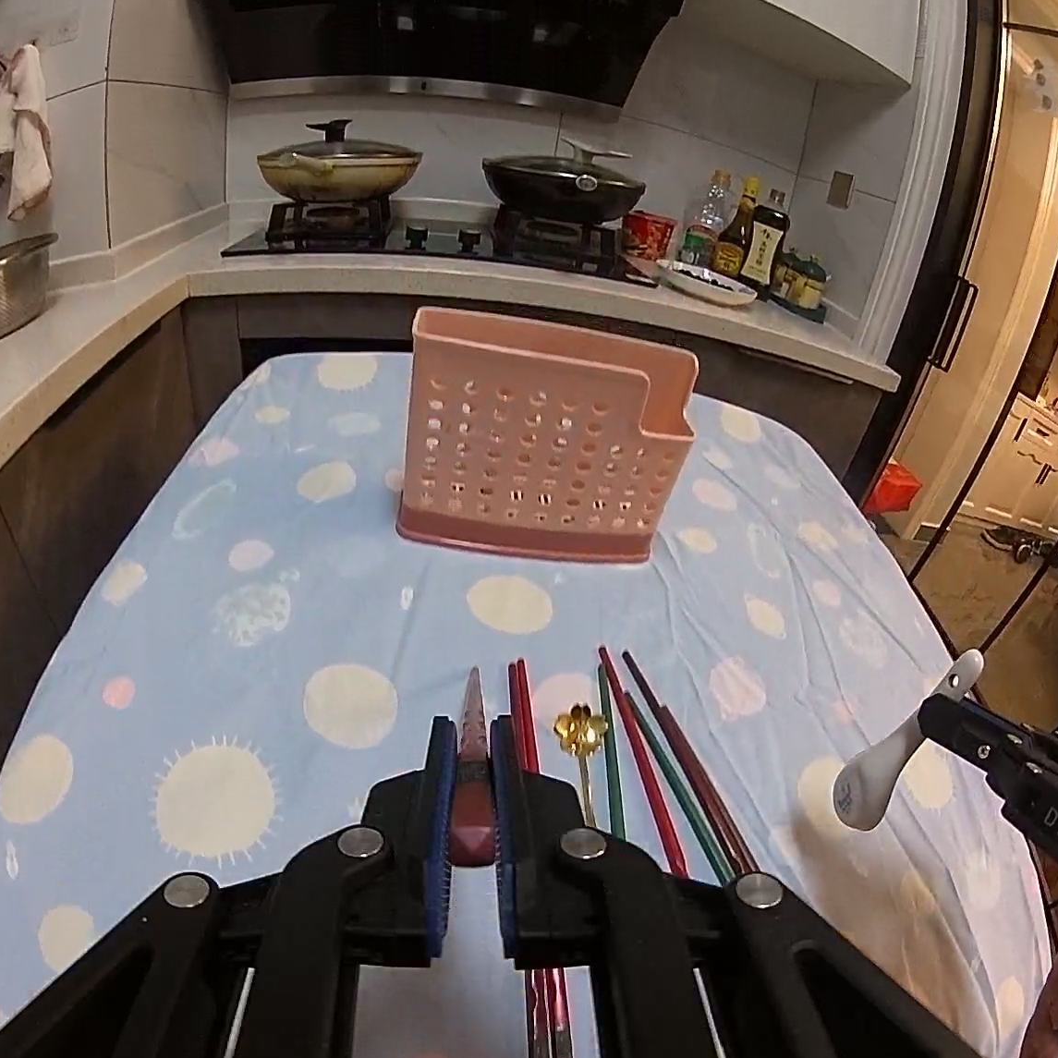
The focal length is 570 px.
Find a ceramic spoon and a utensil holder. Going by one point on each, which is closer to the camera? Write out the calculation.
Ceramic spoon: at (879, 780), depth ~ 18.6 cm
Utensil holder: at (546, 447), depth ~ 33.4 cm
Compare the depths: 18.6 < 33.4
Closer to the camera: ceramic spoon
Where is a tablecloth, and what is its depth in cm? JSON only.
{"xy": [287, 632], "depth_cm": 31.4}
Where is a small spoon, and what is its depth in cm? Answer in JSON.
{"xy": [580, 731], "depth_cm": 28.7}
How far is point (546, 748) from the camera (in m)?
0.283
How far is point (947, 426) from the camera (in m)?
1.565
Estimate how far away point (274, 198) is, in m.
1.083
